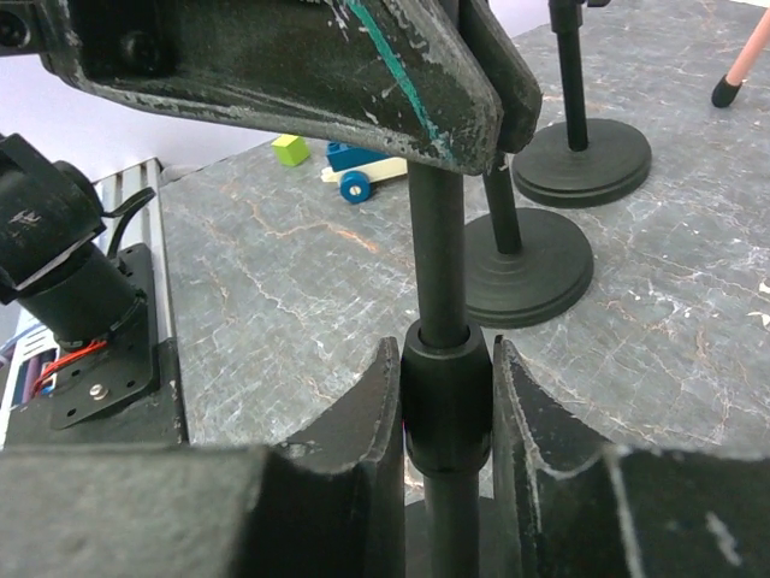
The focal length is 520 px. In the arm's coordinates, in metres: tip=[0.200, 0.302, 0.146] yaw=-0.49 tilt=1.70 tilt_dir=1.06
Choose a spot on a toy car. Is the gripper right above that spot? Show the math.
Toy car: at (361, 167)
Where the gripper would land: (510, 537)
Gap right in the image: about -0.109 m
Gap up in the image: about 0.316 m
Image right, in the arm's axes = (cos(yaw), sin(yaw)) = (cos(-0.49), sin(-0.49)) = (0.882, -0.471)
Image up, in the arm's axes = (-sin(yaw), cos(yaw)) = (0.471, 0.882)
Move = gap right * image right + gap up * image up = -0.109 * (0.882, -0.471) + 0.316 * (0.471, 0.882) = (0.053, 0.330) m
Goal = tip + move = (0.200, 0.302) + (0.053, 0.330) = (0.253, 0.632) m
Length of the move = sqrt(0.053^2 + 0.330^2) = 0.334 m
Lined up (within 0.02 m)? 0.334 >= 0.02, so no
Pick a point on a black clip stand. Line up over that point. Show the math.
Black clip stand: at (580, 167)
Where the gripper would land: (510, 537)
Gap right in the image: about 0.076 m
Gap up in the image: about 0.267 m
Image right, in the arm's axes = (cos(yaw), sin(yaw)) = (cos(-0.49), sin(-0.49)) = (0.882, -0.471)
Image up, in the arm's axes = (-sin(yaw), cos(yaw)) = (0.471, 0.882)
Move = gap right * image right + gap up * image up = 0.076 * (0.882, -0.471) + 0.267 * (0.471, 0.882) = (0.193, 0.200) m
Goal = tip + move = (0.200, 0.302) + (0.193, 0.200) = (0.393, 0.502) m
Length of the move = sqrt(0.193^2 + 0.200^2) = 0.278 m
Already lined up (within 0.02 m)? 0.278 >= 0.02, so no
